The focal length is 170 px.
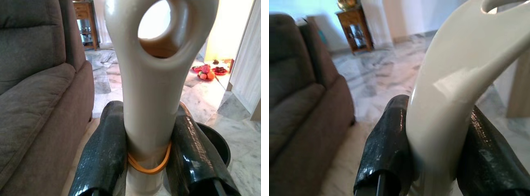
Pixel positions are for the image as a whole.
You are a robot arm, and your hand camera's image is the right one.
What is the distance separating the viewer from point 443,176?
2.51 inches

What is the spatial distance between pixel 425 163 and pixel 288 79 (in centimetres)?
106.6

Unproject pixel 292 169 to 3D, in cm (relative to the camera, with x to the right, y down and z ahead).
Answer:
(-55.0, 38.5, 85.1)

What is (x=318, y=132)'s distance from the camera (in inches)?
36.61

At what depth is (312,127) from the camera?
90.1 centimetres

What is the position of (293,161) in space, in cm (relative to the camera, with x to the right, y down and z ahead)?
(-54.8, 34.1, 85.2)

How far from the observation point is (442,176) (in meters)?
0.064

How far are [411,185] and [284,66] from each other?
41.70 inches

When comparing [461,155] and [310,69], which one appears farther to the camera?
[310,69]

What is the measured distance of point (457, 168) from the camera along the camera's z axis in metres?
0.063

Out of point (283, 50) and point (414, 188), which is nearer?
point (414, 188)

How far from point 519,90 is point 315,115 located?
120.6 cm

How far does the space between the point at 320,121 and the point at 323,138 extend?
0.106 m

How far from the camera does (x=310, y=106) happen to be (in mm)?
907

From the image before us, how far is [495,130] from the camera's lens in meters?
0.061

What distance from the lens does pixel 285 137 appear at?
2.751ft
